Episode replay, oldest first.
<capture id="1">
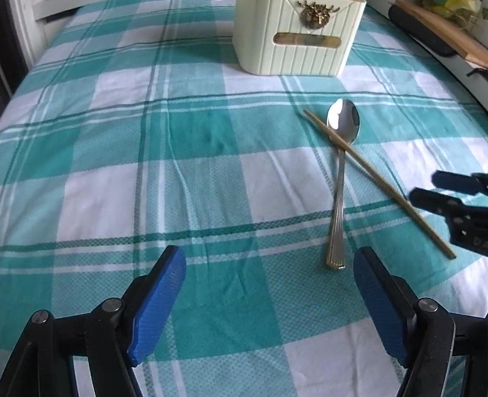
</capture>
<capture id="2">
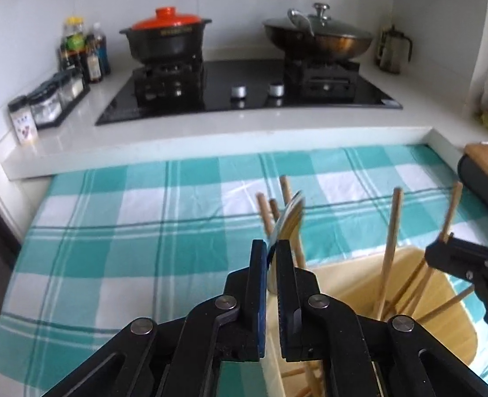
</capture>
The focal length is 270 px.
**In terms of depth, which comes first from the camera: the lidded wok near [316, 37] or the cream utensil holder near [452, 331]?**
The cream utensil holder.

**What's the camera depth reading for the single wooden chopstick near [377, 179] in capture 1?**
25.4 cm.

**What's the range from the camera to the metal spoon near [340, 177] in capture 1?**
25.3 cm.

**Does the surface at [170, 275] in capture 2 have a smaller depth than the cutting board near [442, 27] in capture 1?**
Yes.

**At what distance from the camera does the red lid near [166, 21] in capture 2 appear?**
54.6 cm.

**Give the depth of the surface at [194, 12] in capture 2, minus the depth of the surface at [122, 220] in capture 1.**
57.0 cm.

